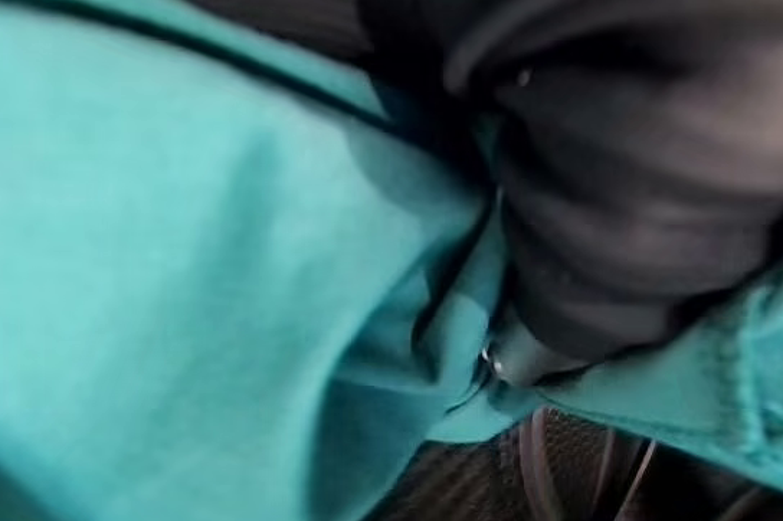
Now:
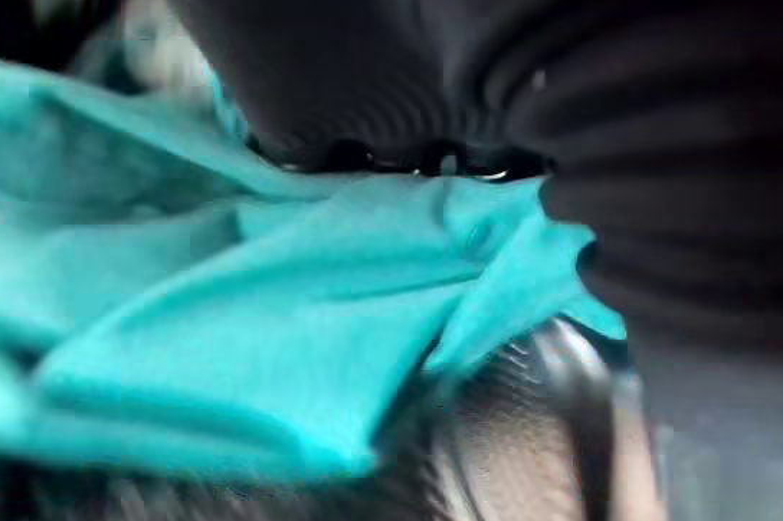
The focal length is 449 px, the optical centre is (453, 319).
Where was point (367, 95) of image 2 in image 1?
moved
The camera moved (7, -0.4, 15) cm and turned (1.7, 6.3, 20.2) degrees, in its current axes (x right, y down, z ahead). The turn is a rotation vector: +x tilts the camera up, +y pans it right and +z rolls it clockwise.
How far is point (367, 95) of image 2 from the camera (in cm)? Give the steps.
Same point in image 1: it moved, so can't triangulate
Depth by eye ≈ 7.3 cm
